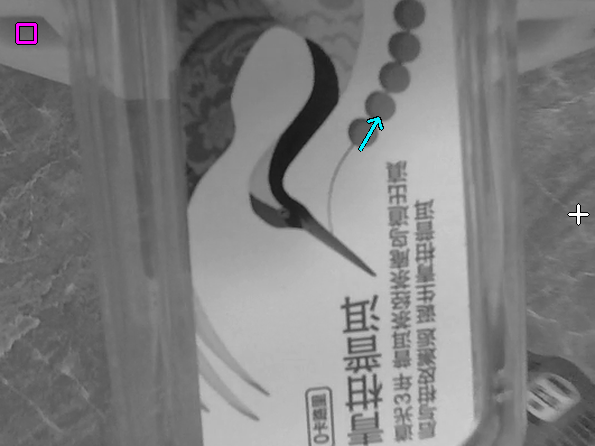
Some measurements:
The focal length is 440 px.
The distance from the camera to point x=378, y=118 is 0.05 m.
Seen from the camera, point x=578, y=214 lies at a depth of 0.18 m.
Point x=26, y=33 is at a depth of 0.07 m.
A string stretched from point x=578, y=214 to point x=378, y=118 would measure 0.16 m.
